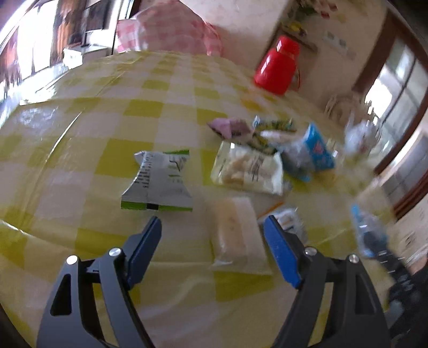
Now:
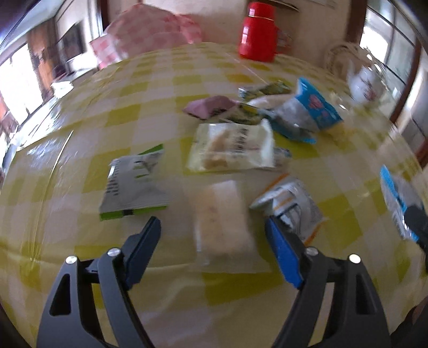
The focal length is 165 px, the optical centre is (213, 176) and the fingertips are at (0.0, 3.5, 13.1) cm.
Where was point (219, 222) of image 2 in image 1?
[238, 231]
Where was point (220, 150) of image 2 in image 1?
[239, 170]
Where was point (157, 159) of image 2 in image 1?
[184, 163]
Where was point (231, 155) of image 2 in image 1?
[248, 177]
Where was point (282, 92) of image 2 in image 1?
[289, 130]
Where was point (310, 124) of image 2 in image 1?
[309, 166]
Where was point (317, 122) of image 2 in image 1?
[315, 165]
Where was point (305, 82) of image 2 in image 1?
[313, 127]
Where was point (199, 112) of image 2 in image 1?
[224, 131]
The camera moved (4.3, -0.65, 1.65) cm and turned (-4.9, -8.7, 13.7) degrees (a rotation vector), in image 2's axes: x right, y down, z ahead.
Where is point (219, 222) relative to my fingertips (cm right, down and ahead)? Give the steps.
Match in image 1: (238, 231)
Lens distortion: small
Corrected for the turn = (238, 231) rotated by (4.9, 8.7, -13.7) degrees = (274, 207)
Shift in x = 274 − 219 = 55 px
Pixels from centre = 274 − 213 = 61 px
Depth = (focal length × move right − pixels from centre × move ahead) ÷ shift = (165 × 4.3 − 61 × 1.65) ÷ 55 = (709.5 − 100.65) ÷ 55 = 608.85 ÷ 55 = 11.1 cm
Right of the camera = (x − centre x) × depth ÷ focal length = (219 − 213) × 11.1 ÷ 165 = 0.4 cm
Down from the camera = (y − centre y) × depth ÷ focal length = (222 − 176) × 11.1 ÷ 165 = 3.1 cm
Offset = (right, down, depth) − fingertips = (0.4, 3.1, 11.1) − (0.0, 3.5, 13.1) = (0.4, -0.4, -2.0) cm
Between the fingers? yes
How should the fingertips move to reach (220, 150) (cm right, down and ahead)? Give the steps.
Match in image 1: (239, 170)
Lens distortion: small
Corrected for the turn = (239, 170) rotated by (4.9, 8.7, -13.7) degrees = (262, 146)
Shift in x = 262 − 220 = 42 px
Pixels from centre = 262 − 213 = 49 px
Depth = (focal length × move right − pixels from centre × move ahead) ÷ shift = (165 × 4.3 − 49 × 1.65) ÷ 42 = (709.5 − 80.85) ÷ 42 = 628.65 ÷ 42 = 15.0 cm
Right of the camera = (x − centre x) × depth ÷ focal length = (220 − 213) × 15.0 ÷ 165 = 0.6 cm
Down from the camera = (y − centre y) × depth ÷ focal length = (150 − 176) × 15.0 ÷ 165 = -2.4 cm
Offset = (right, down, depth) − fingertips = (0.6, -2.4, 15.0) − (0.0, 3.5, 13.1) = (0.6, -5.9, 1.9) cm
Between the fingers? no
